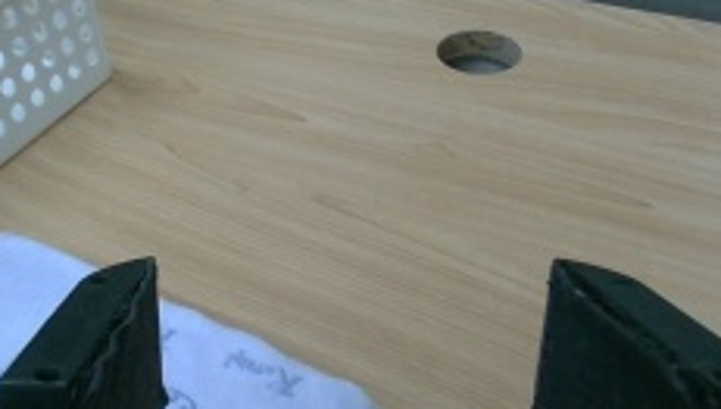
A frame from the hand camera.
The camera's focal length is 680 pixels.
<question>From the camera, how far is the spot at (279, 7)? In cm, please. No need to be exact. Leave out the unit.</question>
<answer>47</answer>
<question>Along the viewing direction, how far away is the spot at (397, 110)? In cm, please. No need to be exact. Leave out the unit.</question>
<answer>38</answer>
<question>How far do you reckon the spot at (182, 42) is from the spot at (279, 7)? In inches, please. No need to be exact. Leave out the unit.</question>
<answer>3</answer>
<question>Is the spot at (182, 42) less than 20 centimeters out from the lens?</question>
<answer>No</answer>
